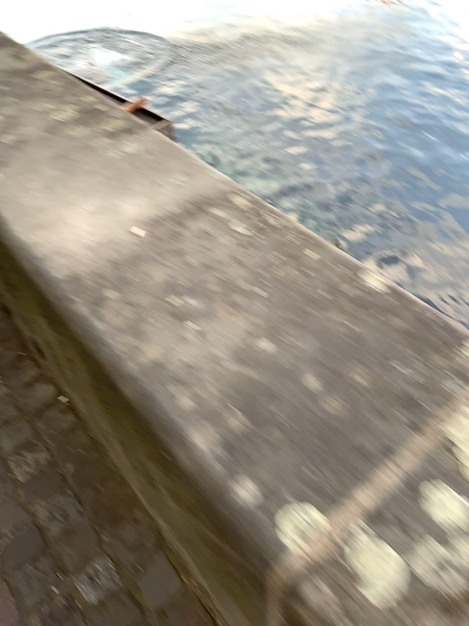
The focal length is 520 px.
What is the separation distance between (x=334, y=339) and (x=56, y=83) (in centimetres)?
121

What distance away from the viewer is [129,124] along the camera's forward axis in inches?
49.9

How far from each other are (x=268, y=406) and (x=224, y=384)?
68mm

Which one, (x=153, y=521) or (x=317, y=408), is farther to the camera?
(x=153, y=521)

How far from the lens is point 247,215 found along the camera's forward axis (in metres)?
0.96

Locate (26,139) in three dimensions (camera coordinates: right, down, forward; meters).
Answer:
(-0.50, -0.41, 1.26)

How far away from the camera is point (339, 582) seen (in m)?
0.53

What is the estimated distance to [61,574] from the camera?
1.21 m

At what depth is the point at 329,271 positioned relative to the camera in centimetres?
85

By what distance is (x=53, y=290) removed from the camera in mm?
870

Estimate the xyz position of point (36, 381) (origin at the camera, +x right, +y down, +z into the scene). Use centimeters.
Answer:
(-62, 22, 162)

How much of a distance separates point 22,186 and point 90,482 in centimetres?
76

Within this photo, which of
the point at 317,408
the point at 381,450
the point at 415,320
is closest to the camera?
the point at 381,450

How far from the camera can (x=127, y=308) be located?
0.82 meters

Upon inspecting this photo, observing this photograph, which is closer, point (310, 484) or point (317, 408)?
point (310, 484)

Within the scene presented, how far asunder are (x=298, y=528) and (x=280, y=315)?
320 mm

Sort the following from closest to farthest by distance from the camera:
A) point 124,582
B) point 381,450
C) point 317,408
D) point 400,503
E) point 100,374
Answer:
point 400,503 → point 381,450 → point 317,408 → point 100,374 → point 124,582

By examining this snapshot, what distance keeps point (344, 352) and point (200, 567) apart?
587 mm

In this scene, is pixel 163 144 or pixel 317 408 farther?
pixel 163 144

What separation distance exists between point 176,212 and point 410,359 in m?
0.52

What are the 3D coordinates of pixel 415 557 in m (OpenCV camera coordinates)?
(0.19, 0.25, 0.54)

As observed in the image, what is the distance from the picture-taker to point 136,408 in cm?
73

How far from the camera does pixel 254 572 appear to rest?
0.62 m
